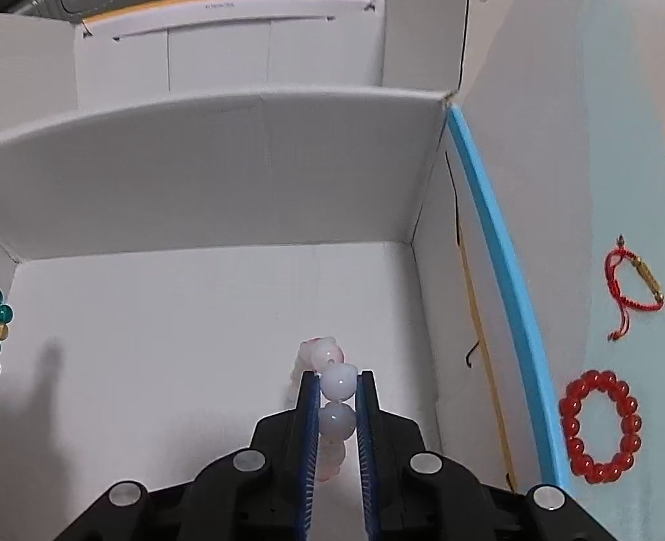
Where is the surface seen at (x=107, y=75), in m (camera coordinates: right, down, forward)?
(-0.248, -0.217, 0.353)

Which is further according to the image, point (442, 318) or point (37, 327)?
point (37, 327)

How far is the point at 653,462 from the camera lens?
18.6cm

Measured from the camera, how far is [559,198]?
31.0cm

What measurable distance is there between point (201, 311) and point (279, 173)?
0.330 feet

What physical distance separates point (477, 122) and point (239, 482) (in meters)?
0.393

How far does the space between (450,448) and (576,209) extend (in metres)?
0.243

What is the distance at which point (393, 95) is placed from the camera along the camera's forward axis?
0.181 metres

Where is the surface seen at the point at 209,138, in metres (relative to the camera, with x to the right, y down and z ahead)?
(-0.065, -0.070, 0.196)

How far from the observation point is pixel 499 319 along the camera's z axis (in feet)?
0.437

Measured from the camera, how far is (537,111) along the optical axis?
392mm

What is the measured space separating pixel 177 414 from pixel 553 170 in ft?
1.218

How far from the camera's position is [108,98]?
36.5 cm

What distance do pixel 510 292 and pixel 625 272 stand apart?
0.230 meters

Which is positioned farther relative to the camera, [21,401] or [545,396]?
[21,401]

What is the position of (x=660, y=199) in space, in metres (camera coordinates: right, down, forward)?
(0.359, -0.083, 0.325)

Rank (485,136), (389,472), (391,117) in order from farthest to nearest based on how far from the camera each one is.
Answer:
(485,136) → (391,117) → (389,472)

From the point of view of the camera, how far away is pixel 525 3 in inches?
23.50

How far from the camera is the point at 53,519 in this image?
16.8 centimetres

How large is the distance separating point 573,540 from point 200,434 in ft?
0.666

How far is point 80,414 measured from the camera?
206 mm

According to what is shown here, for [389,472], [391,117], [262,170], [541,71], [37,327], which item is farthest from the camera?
[541,71]

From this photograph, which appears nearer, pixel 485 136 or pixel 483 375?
pixel 483 375
